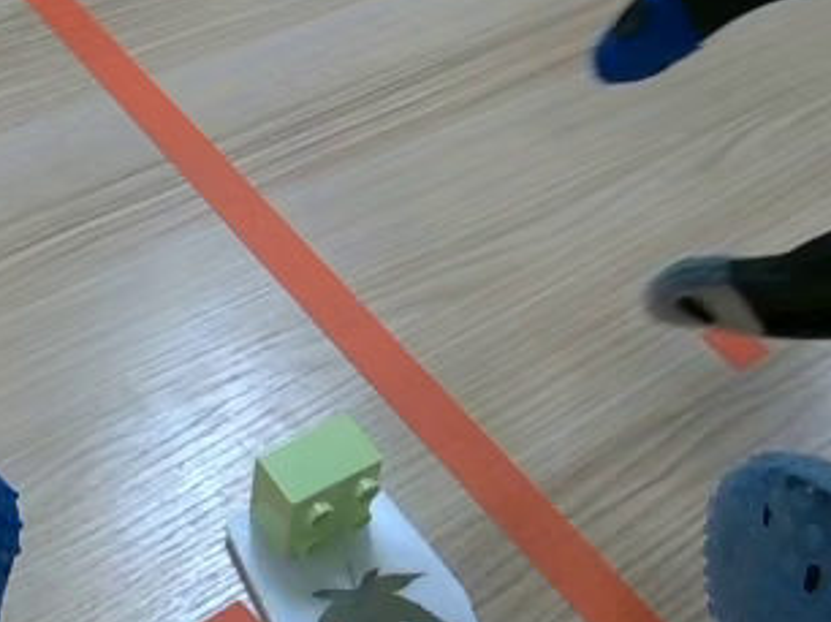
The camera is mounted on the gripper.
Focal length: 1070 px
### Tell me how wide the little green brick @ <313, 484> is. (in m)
That'd be about 0.043 m.

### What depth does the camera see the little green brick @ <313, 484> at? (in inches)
Somewhere near 11.5 in.

